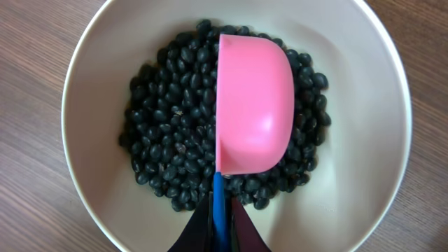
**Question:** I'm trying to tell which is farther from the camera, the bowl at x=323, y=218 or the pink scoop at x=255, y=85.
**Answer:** The bowl is the farther one.

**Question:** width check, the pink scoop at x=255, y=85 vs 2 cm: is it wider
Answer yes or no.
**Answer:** Yes.

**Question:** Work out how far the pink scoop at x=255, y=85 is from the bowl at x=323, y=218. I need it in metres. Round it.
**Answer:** My estimate is 0.09 m.

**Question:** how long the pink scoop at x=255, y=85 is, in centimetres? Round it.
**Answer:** Probably 7 cm.

